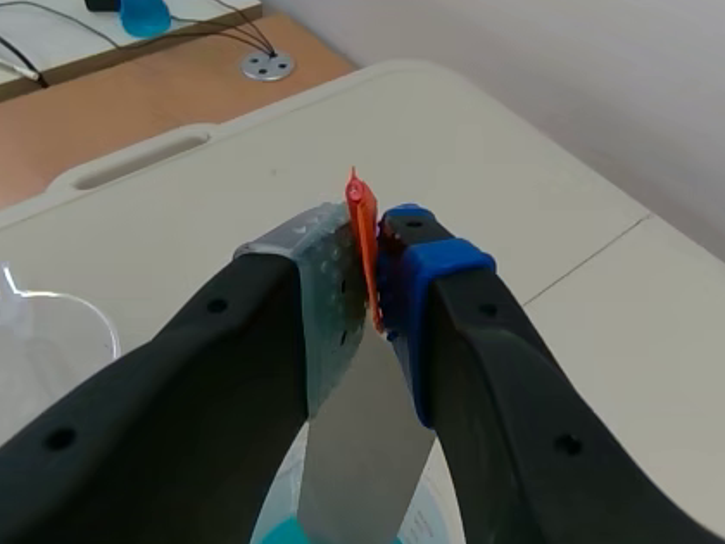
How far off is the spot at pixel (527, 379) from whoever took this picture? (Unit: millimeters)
74 mm
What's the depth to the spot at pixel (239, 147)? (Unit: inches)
20.3 in
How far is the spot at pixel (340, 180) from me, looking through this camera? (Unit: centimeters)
49.6 cm
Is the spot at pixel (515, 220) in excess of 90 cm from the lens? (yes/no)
no
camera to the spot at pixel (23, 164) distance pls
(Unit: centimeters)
81.8 cm
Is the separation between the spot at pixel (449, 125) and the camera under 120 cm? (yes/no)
yes
